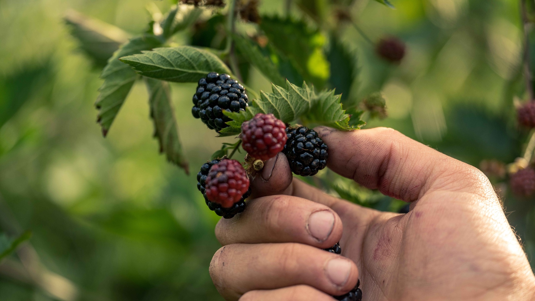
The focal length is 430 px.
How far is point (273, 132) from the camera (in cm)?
14.8
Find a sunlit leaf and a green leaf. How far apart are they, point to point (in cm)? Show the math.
Sunlit leaf: at (176, 63), depth ≈ 17.6 cm
Green leaf: at (294, 109), depth ≈ 17.4 cm
Offset in the image plane ≈ 5.1 cm
Depth offset = 17.6 − 17.4 = 0.2 cm
Straight-line distance = √(offset in the image plane² + depth offset²) = √(5.1² + 0.2²) = 5.1 cm
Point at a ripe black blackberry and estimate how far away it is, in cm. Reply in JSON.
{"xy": [215, 205], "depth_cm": 16.2}
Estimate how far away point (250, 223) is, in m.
0.18
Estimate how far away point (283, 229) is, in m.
0.17
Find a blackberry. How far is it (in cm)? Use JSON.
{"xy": [218, 99], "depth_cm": 16.4}
